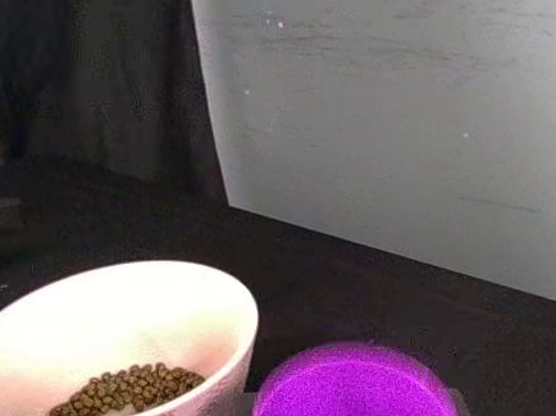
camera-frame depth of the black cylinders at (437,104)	Not in the image.
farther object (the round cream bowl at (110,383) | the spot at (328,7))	The spot at (328,7).
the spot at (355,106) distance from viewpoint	787 mm.
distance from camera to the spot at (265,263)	459 mm.
